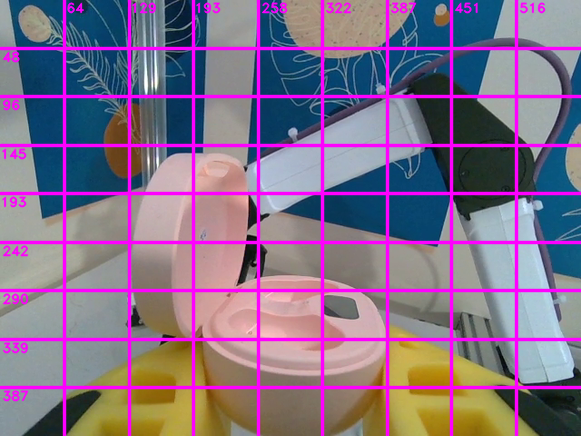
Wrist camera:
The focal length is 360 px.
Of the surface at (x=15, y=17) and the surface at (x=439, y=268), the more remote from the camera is the surface at (x=439, y=268).
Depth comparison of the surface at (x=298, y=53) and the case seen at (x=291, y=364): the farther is the surface at (x=298, y=53).
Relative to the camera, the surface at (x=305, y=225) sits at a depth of 31 inches.
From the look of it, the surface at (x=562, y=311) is 26 inches from the camera.
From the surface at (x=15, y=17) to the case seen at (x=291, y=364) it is 27 inches.
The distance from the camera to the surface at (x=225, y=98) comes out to 30 inches.
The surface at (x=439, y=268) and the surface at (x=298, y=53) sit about 20 inches from each other.
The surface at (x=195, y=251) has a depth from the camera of 3 inches.
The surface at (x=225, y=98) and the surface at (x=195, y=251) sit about 29 inches from each other.
